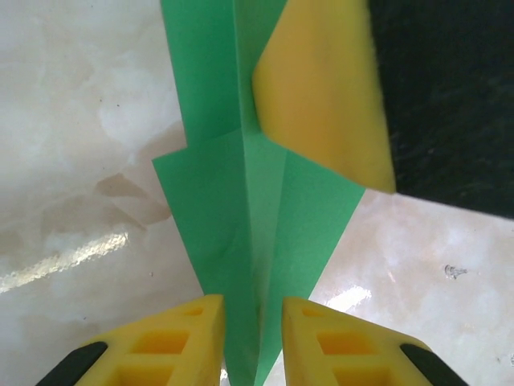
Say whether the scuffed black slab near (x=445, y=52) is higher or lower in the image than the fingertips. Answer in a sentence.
The scuffed black slab near (x=445, y=52) is higher in the image.
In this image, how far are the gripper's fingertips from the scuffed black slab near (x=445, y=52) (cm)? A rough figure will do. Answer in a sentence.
That's about 8cm.
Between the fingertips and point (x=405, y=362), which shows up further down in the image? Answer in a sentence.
Point (x=405, y=362) is further down in the image.
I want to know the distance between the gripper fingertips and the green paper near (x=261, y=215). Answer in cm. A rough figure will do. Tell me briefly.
About 3cm from the green paper near (x=261, y=215).
